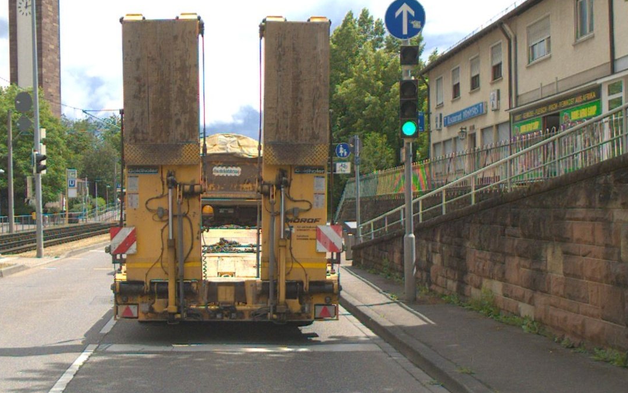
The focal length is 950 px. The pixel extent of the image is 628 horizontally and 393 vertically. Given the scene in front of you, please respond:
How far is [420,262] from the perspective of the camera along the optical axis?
52.0 ft

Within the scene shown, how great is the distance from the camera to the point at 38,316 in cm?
1290

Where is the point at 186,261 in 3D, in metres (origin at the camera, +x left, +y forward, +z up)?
(1.35, 9.99, -0.66)

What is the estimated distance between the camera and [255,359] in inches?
376

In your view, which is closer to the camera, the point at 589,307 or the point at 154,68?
the point at 589,307

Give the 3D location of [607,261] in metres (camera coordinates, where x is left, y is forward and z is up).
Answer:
(-2.55, 8.54, -0.55)

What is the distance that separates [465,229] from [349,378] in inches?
198

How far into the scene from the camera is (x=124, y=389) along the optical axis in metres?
7.76

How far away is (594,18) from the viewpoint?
2867 centimetres

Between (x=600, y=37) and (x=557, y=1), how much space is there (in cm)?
366

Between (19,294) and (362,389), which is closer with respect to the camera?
(362,389)

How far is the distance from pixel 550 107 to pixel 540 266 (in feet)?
73.6

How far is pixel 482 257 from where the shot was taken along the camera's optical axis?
12.3 m

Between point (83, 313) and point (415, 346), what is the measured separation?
5661 millimetres

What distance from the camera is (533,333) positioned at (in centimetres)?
1003

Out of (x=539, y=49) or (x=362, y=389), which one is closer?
(x=362, y=389)

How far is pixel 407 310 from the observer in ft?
41.8

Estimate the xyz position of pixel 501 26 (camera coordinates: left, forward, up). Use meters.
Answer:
(-7.00, 36.39, 6.10)

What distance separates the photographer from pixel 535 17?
111ft

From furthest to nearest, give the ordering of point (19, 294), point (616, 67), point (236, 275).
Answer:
point (616, 67)
point (19, 294)
point (236, 275)

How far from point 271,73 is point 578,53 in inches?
861

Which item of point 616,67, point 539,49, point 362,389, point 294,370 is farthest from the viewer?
point 539,49

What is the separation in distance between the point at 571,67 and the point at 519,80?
16.0 feet
